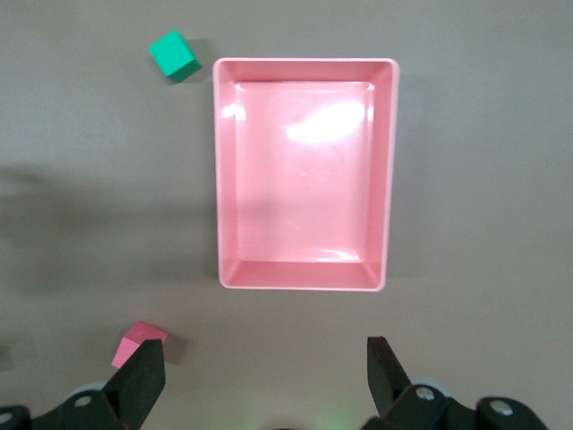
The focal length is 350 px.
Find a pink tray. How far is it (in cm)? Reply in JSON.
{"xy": [305, 125], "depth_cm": 55.8}
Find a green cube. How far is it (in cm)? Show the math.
Position in the image: (175, 58)
Endpoints: (159, 67), (189, 47)
Span in the image = sqrt((189 - 159)^2 + (67 - 47)^2) = 36 px
Physical span: about 5.4 cm
Depth = focal length * physical span / span in the image = 350 * 5.4 / 36 = 52.5 cm
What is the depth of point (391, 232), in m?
0.59
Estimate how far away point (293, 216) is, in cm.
58.9
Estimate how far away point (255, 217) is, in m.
0.59
